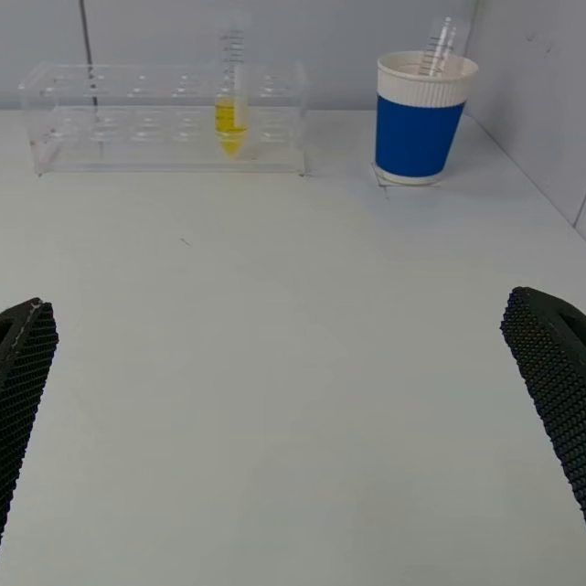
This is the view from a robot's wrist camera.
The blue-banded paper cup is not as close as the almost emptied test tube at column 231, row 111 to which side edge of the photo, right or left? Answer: left
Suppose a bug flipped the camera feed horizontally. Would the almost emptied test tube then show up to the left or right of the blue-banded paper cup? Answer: right
